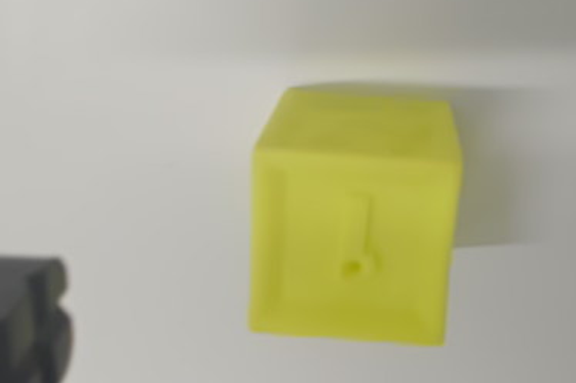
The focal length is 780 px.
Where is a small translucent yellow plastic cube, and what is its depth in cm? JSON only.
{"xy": [358, 174], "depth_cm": 20.1}
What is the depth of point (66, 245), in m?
0.27
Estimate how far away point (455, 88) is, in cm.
24.7
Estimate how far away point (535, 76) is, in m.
0.24
